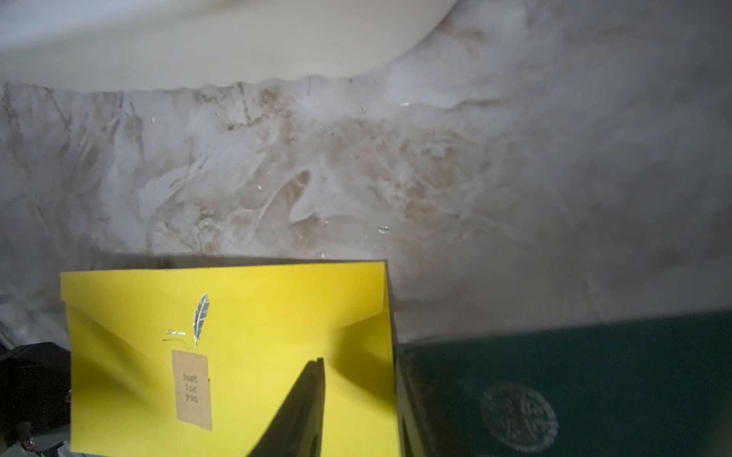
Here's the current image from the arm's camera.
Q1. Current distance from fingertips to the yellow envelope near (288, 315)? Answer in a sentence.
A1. The yellow envelope near (288, 315) sits 38 mm from the gripper's fingertips.

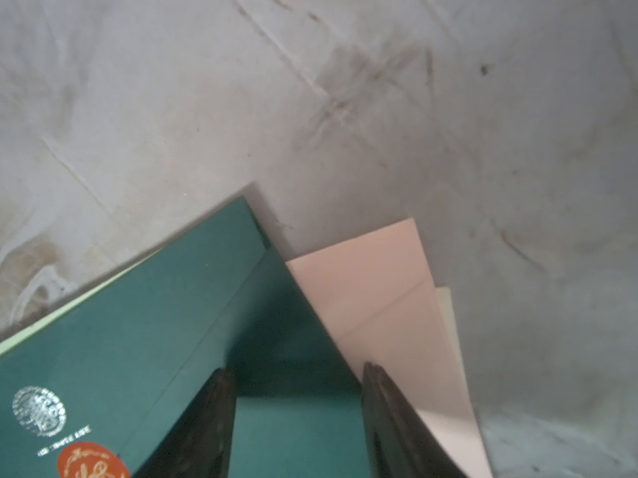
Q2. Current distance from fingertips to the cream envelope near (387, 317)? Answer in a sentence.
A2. The cream envelope near (387, 317) sits 35 mm from the gripper's fingertips.

